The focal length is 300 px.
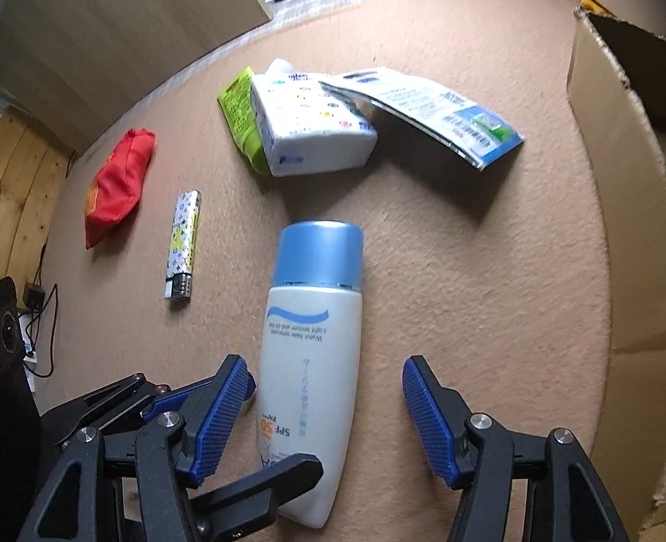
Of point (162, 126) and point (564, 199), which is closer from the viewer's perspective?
point (564, 199)

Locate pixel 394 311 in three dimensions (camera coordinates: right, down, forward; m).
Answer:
(0.028, 0.018, 0.134)

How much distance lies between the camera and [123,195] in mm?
233

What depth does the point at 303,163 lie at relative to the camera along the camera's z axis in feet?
0.465

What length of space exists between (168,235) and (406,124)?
0.194 metres

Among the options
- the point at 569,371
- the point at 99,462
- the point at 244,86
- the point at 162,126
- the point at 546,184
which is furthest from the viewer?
the point at 162,126

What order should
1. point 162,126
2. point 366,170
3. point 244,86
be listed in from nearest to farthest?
point 366,170 → point 244,86 → point 162,126

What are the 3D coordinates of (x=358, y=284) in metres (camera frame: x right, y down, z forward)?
(0.011, 0.006, 0.127)

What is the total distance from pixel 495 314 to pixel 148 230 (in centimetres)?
27.1

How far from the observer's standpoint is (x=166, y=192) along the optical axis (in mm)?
237

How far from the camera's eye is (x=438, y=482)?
10.4 cm

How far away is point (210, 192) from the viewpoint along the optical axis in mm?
208

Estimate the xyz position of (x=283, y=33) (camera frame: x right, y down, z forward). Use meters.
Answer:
(-0.050, -0.255, 0.245)

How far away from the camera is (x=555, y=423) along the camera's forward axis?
0.299 feet

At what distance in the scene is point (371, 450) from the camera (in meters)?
0.120

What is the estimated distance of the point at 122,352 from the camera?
212 millimetres

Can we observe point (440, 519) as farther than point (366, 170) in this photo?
No

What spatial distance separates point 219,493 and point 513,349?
124mm

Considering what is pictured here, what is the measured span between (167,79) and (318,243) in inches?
17.42

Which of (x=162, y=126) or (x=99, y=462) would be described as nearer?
(x=99, y=462)

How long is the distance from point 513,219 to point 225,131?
223mm

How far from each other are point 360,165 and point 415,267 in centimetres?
6.4

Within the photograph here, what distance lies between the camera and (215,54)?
0.982 ft
